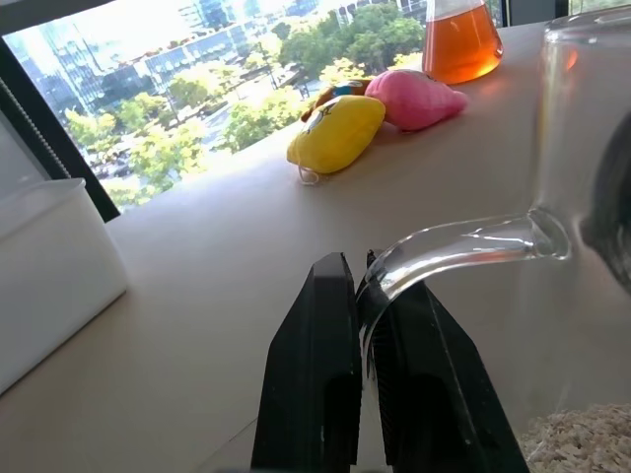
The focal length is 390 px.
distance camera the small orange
No small orange in this image
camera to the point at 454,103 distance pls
0.384 meters
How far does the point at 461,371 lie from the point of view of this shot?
0.063 meters
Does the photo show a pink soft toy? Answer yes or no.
Yes
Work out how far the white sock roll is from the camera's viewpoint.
No white sock roll visible
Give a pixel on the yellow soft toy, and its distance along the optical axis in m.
340,131, 0.358 meters
